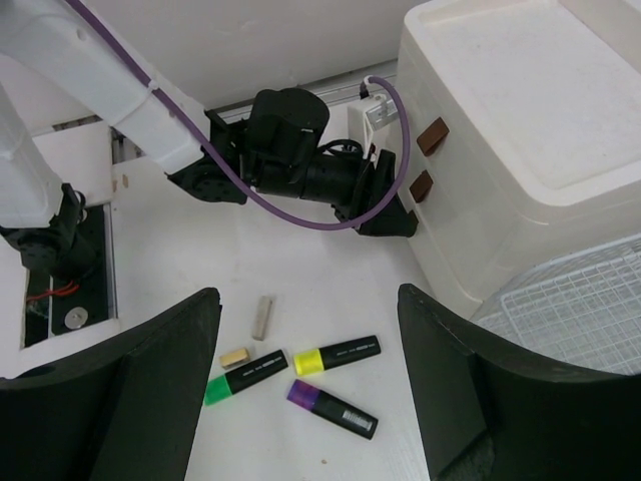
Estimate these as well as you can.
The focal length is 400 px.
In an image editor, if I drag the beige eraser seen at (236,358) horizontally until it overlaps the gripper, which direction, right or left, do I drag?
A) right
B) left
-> A)
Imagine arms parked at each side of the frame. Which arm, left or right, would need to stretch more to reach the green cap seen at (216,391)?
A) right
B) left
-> A)
